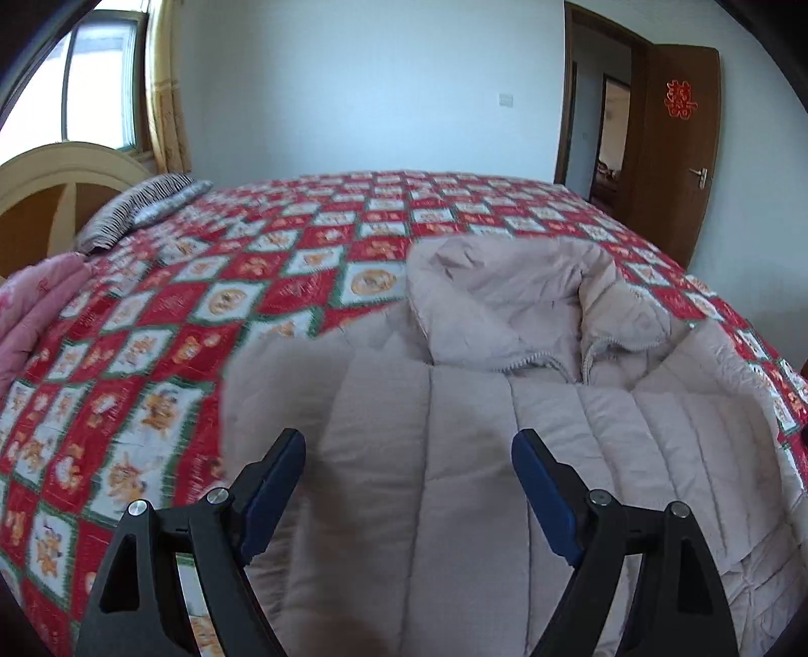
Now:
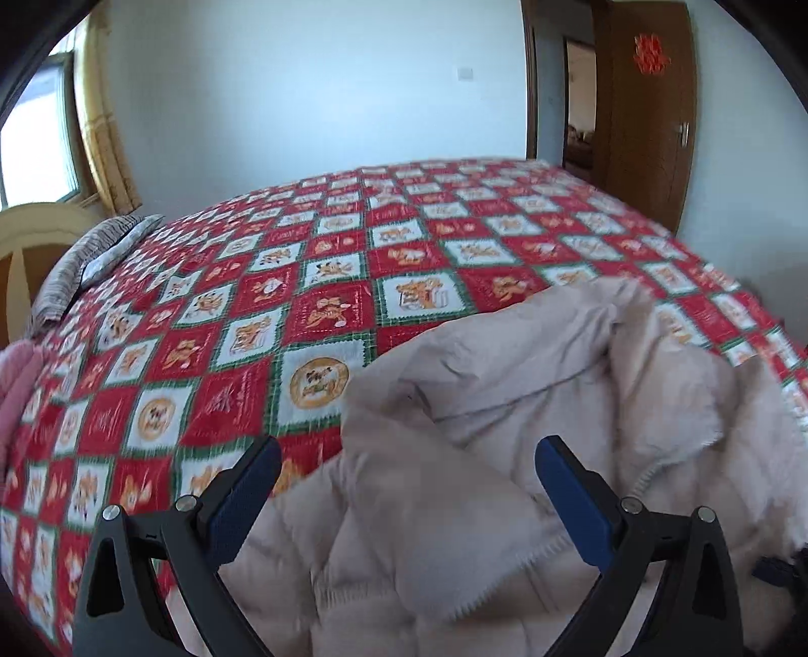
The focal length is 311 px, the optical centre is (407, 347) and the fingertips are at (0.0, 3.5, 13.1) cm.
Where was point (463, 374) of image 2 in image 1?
[476, 262]
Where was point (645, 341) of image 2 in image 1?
[602, 281]
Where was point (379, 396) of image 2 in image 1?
[424, 258]
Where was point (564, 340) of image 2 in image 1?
[546, 274]
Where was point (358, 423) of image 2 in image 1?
[411, 267]
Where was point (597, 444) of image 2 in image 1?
[565, 332]
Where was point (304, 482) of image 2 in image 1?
[365, 317]
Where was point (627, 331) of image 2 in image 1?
[592, 279]
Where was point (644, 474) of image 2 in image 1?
[597, 348]
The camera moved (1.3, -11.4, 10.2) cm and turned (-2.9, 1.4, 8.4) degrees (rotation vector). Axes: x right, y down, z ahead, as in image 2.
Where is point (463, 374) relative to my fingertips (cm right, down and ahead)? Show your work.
In image 1: (476, 262)
Lens distortion: small
Without the rotation = (476, 262) rotated by (2.9, -1.4, -8.4) degrees = (455, 237)
Disparity in y = 237 − 374 = -137 px
Pixels from centre = 237 − 347 = -110 px
Depth = (focal length × move down − pixels from centre × move ahead) ÷ disparity = (311 × (-11.4) − (-110) × 10.2) ÷ (-137) = (-3545.4 − (-1122)) ÷ (-137) = -2423.4 ÷ (-137) = 17.7 cm
Right of the camera = (x − centre x) × depth ÷ focal length = (463 − 407) × 17.7 ÷ 311 = 3.2 cm
Down from the camera = (y − centre y) × depth ÷ focal length = (374 − 347) × 17.7 ÷ 311 = 1.5 cm
Offset = (right, down, depth) − fingertips = (3.2, 1.5, 17.7) − (0.0, 3.5, 13.1) = (3.2, -2.0, 4.6) cm
Is that point where the fingertips would close? no
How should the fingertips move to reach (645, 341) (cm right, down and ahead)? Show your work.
In image 1: (602, 281)
Lens distortion: too large to triangulate
Depth by eye ≈ 18.9 cm
Right of the camera ≈ 18.5 cm
Down from the camera ≈ -0.4 cm
Offset = (right, down, depth) − fingertips = (18.5, -0.4, 18.9) − (0.0, 3.5, 13.1) = (18.5, -3.9, 5.8) cm
Is that point where the fingertips would close? no
